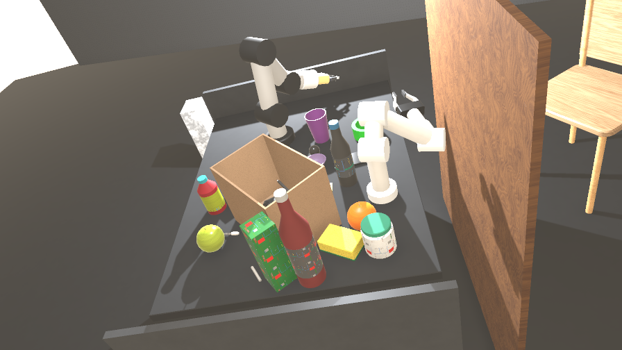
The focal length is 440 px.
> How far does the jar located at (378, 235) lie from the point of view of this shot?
Maybe 1.10 meters.
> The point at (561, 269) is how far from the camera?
Estimated at 1.84 meters.
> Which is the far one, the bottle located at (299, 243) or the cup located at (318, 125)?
The more distant is the cup.
